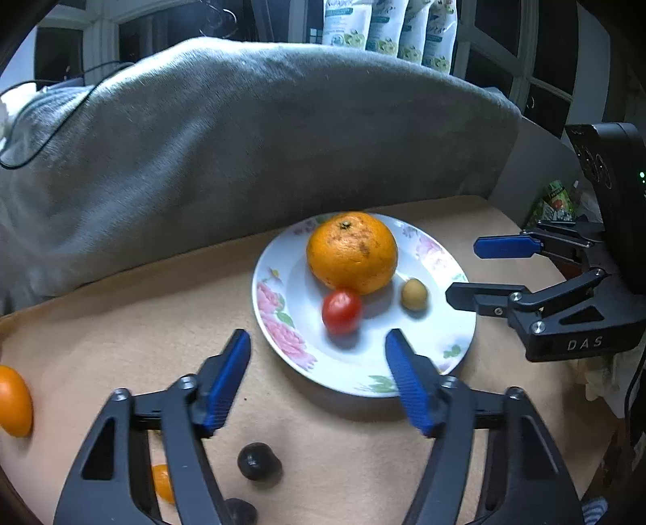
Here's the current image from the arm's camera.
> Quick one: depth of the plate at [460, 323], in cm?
16.7
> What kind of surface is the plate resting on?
A flat tan tabletop
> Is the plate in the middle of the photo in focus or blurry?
Focused
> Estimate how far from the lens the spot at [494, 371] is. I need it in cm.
15.9
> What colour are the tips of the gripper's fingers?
Dark blue
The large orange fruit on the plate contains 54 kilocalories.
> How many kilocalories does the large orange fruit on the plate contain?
The large orange fruit contains 54 kilocalories.
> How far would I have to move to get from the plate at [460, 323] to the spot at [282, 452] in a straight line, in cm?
15.8
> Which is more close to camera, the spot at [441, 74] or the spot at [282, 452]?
spot at [282, 452]
